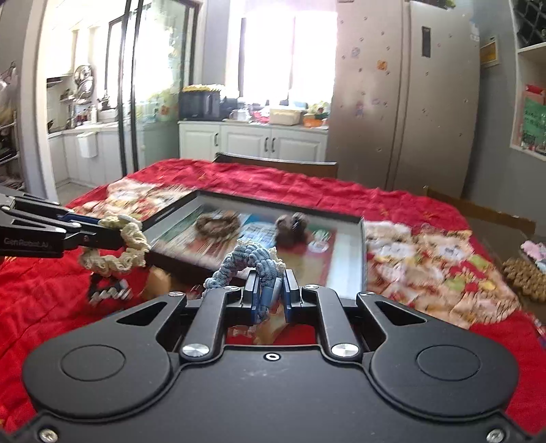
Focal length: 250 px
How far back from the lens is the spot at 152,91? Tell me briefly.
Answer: Depth: 1.89 m.
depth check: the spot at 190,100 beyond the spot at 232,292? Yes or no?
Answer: Yes
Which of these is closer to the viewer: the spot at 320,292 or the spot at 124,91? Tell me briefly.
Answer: The spot at 320,292, I think.
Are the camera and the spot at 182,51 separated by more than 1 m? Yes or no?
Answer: Yes
